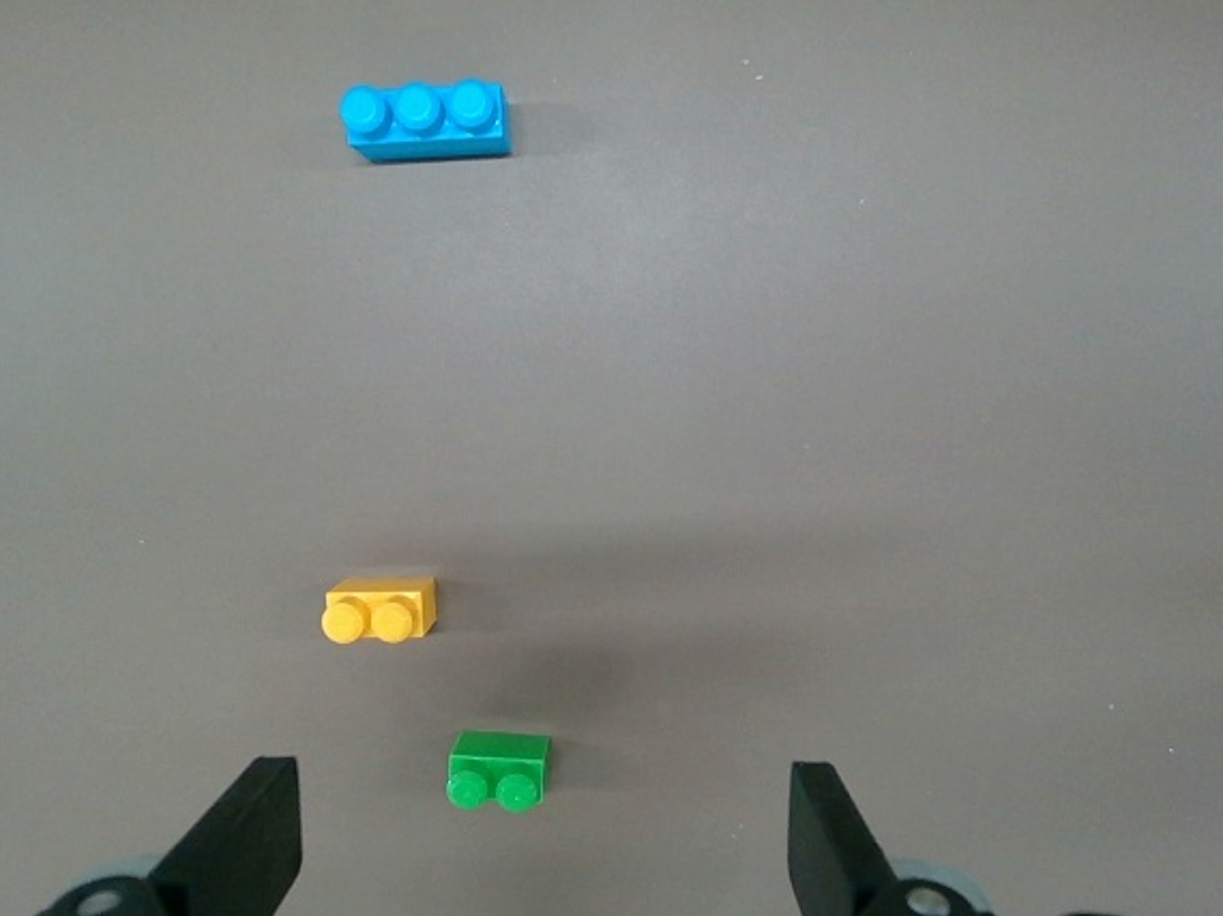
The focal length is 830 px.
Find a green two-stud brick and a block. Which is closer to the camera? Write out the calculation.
Green two-stud brick: at (496, 766), depth ~ 53.9 cm
Block: at (410, 123), depth ~ 48.4 cm
Depths: 48.4 < 53.9
Closer to the camera: block
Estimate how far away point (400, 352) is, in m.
0.550
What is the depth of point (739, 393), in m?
0.548
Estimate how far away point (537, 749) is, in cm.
56.0
